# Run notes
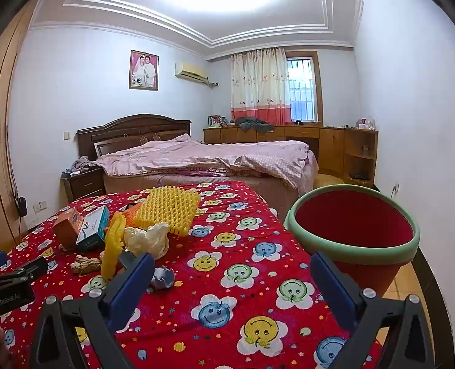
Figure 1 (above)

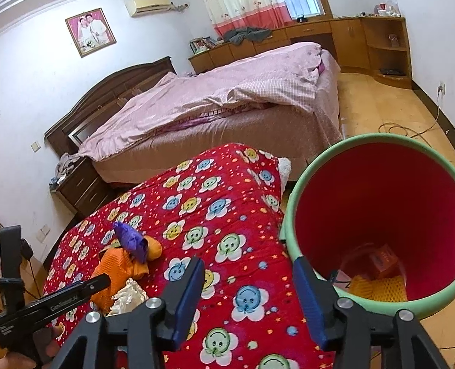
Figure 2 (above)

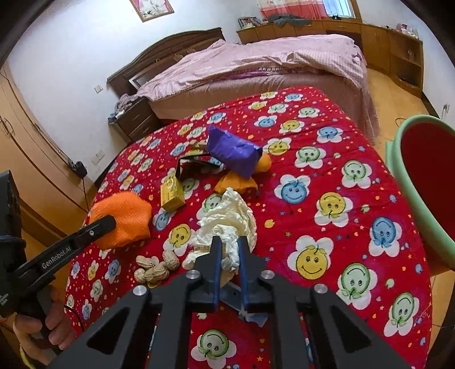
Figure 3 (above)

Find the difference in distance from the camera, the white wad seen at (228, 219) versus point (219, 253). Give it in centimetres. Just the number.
3.5
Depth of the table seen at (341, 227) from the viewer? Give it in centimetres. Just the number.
12.7
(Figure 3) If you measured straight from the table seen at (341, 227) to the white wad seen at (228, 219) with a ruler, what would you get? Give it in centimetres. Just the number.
9.9
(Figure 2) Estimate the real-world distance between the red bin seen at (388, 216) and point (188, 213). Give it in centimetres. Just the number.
34.0
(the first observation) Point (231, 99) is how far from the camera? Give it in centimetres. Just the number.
370.8
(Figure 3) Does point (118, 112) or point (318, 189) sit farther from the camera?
point (118, 112)
